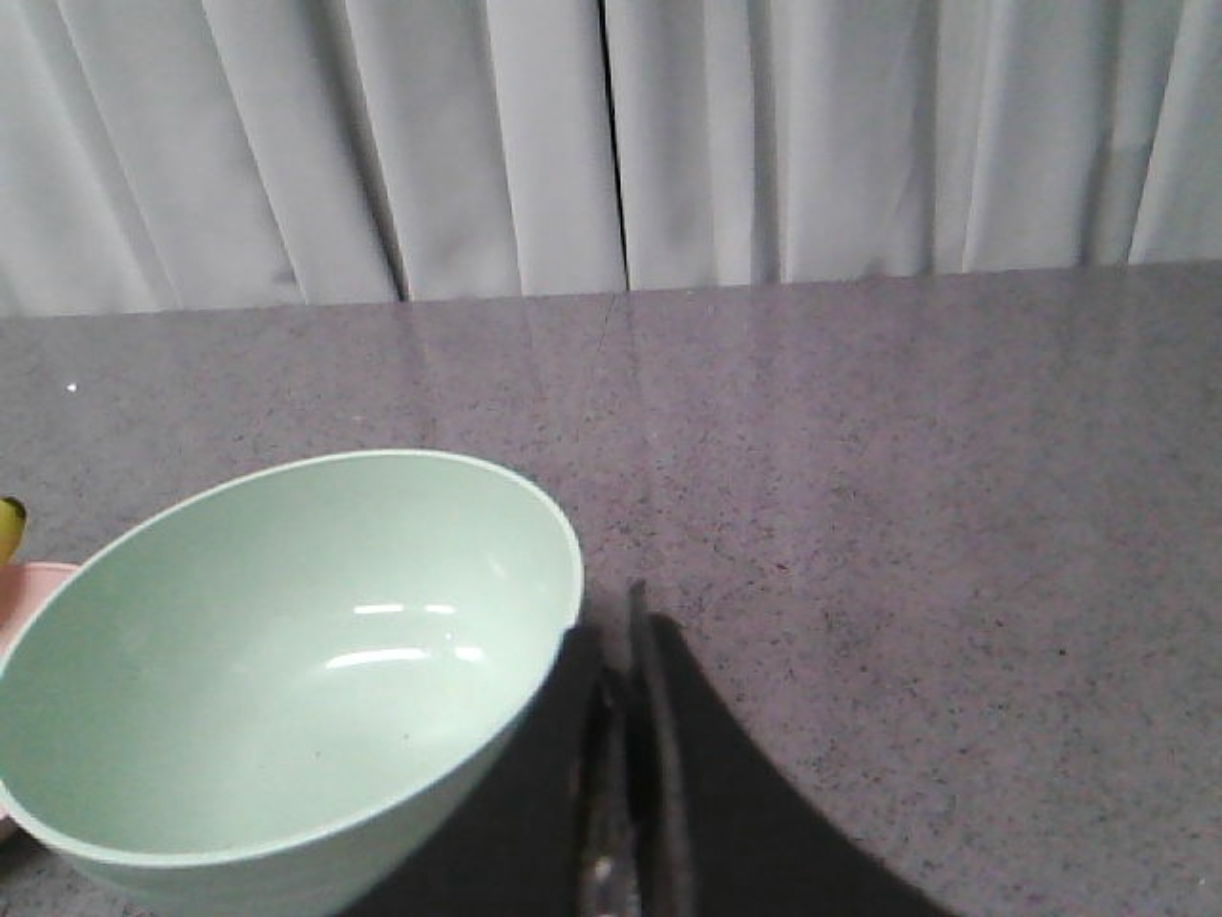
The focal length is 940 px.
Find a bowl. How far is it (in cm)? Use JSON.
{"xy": [264, 692], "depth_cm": 40.0}
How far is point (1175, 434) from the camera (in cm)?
53.5
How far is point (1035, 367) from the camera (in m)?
0.613
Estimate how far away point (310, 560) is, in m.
0.417
